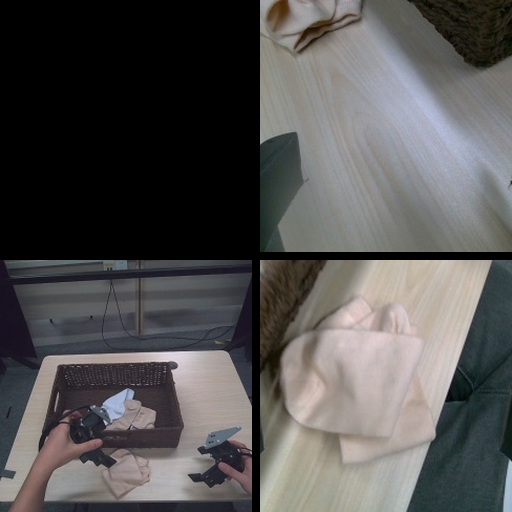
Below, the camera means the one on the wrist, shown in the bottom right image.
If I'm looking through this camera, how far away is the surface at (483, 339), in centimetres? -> about 38.0 centimetres
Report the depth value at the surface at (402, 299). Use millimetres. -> about 247 millimetres
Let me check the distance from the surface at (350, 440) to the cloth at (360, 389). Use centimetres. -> about 3.8 centimetres
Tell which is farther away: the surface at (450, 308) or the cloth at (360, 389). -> the surface at (450, 308)
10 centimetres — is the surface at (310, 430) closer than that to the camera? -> no
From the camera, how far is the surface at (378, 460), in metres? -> about 0.219 metres
